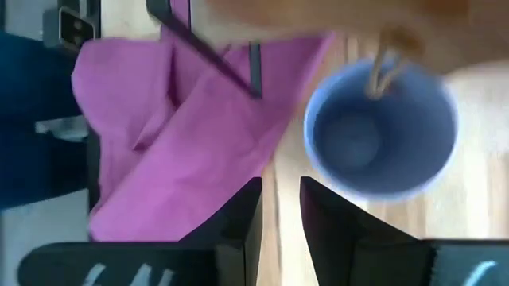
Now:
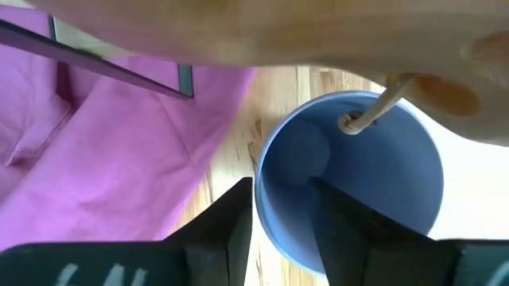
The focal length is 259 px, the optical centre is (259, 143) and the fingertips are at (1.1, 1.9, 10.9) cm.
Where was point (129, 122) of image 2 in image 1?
[215, 116]
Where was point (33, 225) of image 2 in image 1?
[144, 195]
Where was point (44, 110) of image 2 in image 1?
[159, 104]
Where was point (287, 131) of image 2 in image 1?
[337, 119]
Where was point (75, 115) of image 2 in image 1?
[180, 108]
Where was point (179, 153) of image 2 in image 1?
[249, 141]
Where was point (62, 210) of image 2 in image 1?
[165, 184]
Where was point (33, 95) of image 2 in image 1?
[153, 94]
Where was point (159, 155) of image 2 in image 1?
[235, 142]
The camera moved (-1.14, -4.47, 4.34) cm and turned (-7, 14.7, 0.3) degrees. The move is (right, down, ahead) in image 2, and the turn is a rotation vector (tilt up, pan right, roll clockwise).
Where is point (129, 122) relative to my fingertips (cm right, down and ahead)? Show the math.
Match in image 1: (215, 116)
Lens distortion: small
With the camera's turn undone = (215, 116) rotated by (7, -14.7, -0.3) degrees = (140, 80)
Shift in y = 80 - 122 = -42 px
Pixels from centre = 80 - 143 = -63 px
Depth = (focal length × move down - pixels from centre × move ahead) / shift = (259 × (-4.47) - (-63) × 4.34) / (-42) = (-1157.73 - (-273.42)) / (-42) = -884.31 / (-42) = 21.1 cm
Right of the camera = (x - centre x) × depth / focal length = (129 - 259) × 21.1 / 259 = -10.6 cm
Down from the camera = (y - centre y) × depth / focal length = (122 - 143) × 21.1 / 259 = -1.7 cm
Offset = (right, down, depth) - fingertips = (-10.6, -1.7, 21.1) - (1.1, 1.9, 10.9) = (-11.7, -3.6, 10.2) cm
Between the fingers? no
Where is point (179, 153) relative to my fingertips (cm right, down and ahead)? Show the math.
Match in image 1: (249, 141)
Lens distortion: small
With the camera's turn undone = (249, 141) rotated by (7, -14.7, -0.3) degrees = (180, 108)
Shift in y = 108 - 153 = -45 px
Pixels from centre = 108 - 143 = -35 px
Depth = (focal length × move down - pixels from centre × move ahead) / shift = (259 × (-4.47) - (-35) × 4.34) / (-45) = (-1157.73 - (-151.9)) / (-45) = -1005.83 / (-45) = 22.4 cm
Right of the camera = (x - centre x) × depth / focal length = (179 - 259) × 22.4 / 259 = -6.9 cm
Down from the camera = (y - centre y) × depth / focal length = (153 - 143) × 22.4 / 259 = 0.9 cm
Offset = (right, down, depth) - fingertips = (-6.9, 0.9, 22.4) - (1.1, 1.9, 10.9) = (-8.0, -1.0, 11.5) cm
Between the fingers? no
